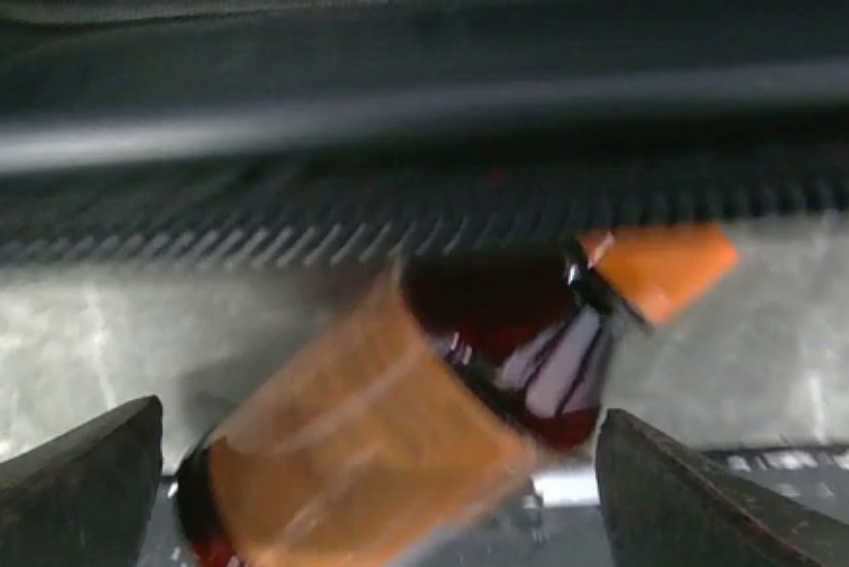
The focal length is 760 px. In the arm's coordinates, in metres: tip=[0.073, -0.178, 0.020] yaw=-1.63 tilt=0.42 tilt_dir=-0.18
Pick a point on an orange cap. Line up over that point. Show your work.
Orange cap: pixel (662, 268)
Where the gripper would land: (377, 420)
Offset right in the image: about 0.042 m
Offset up in the image: about 0.042 m
Image right, in the arm's axes = (cos(yaw), sin(yaw)) = (cos(-1.63), sin(-1.63)) = (-0.059, -0.998)
Image up, in the arm's axes = (-sin(yaw), cos(yaw)) = (0.998, -0.059)
Move = offset right * image right + offset up * image up = 0.042 * (-0.059, -0.998) + 0.042 * (0.998, -0.059) = (0.039, -0.044) m
Goal = tip + move = (0.073, -0.178) + (0.039, -0.044) = (0.112, -0.222) m
Distance to move = sqrt(0.039^2 + (-0.044)^2) = 0.059 m
Lined up before the move (within 0.02 m)? 0.059 >= 0.02, so no
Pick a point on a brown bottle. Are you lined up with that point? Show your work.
Brown bottle: pixel (459, 378)
Where the gripper would land: (377, 420)
Offset right in the image: about 0.011 m
Offset up in the image: about 0.027 m
Image right, in the arm's axes = (cos(yaw), sin(yaw)) = (cos(-1.63), sin(-1.63)) = (-0.059, -0.998)
Image up, in the arm's axes = (-sin(yaw), cos(yaw)) = (0.998, -0.059)
Move = offset right * image right + offset up * image up = 0.011 * (-0.059, -0.998) + 0.027 * (0.998, -0.059) = (0.026, -0.013) m
Goal = tip + move = (0.073, -0.178) + (0.026, -0.013) = (0.099, -0.191) m
Distance to move = sqrt(0.026^2 + (-0.013)^2) = 0.029 m
Lined up (within 0.02 m)? 0.029 >= 0.02, so no
